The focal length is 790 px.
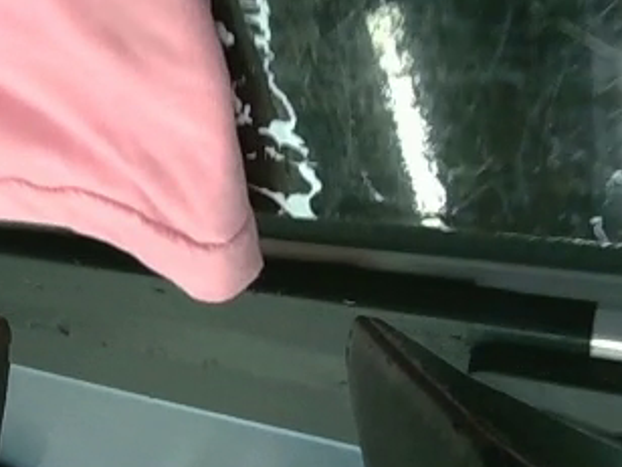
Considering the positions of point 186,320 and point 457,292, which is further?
point 186,320

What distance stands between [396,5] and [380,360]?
6.5cm

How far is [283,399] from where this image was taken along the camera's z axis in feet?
1.075

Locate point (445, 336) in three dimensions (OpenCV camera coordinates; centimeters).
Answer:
(3.9, 3.1, 24.6)

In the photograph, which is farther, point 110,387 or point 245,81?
point 110,387

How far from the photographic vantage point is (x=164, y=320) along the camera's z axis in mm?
302

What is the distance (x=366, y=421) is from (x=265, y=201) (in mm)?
92

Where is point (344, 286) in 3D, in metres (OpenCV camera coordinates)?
(0.010, 0.016, 0.247)

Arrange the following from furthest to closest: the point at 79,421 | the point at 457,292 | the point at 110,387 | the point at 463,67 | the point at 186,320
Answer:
the point at 79,421
the point at 110,387
the point at 186,320
the point at 457,292
the point at 463,67

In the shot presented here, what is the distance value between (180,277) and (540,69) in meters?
0.109

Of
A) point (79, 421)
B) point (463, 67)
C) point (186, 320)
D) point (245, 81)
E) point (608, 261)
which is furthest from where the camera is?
point (79, 421)

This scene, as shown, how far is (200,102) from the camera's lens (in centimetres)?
17.2

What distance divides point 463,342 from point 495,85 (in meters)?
0.107

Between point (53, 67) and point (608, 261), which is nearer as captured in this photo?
point (53, 67)

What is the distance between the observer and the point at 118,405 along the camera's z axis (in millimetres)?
427

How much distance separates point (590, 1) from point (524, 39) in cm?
1.4

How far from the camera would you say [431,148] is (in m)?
0.179

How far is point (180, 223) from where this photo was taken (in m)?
0.202

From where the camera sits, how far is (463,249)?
8.36 inches

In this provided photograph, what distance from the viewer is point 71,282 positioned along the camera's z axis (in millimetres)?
303

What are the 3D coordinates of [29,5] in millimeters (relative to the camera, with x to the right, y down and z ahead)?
(-60, -49, 161)

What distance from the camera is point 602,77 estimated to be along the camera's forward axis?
0.150 metres
